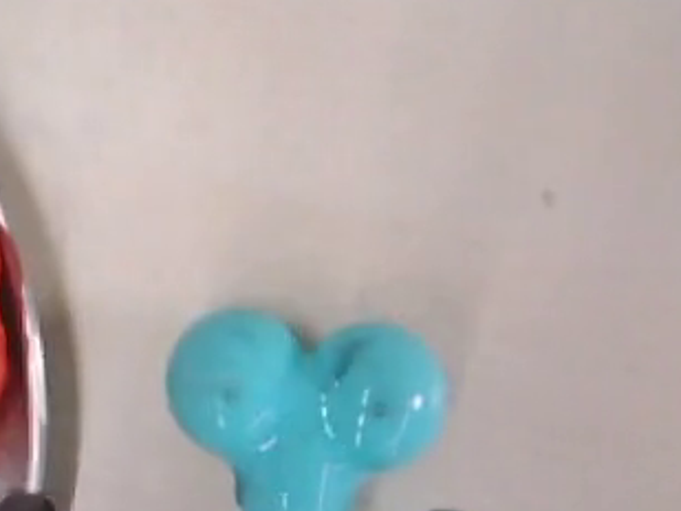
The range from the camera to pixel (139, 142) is 0.246 meters.
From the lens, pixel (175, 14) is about 0.245 meters away.
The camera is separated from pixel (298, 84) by 0.247 meters.
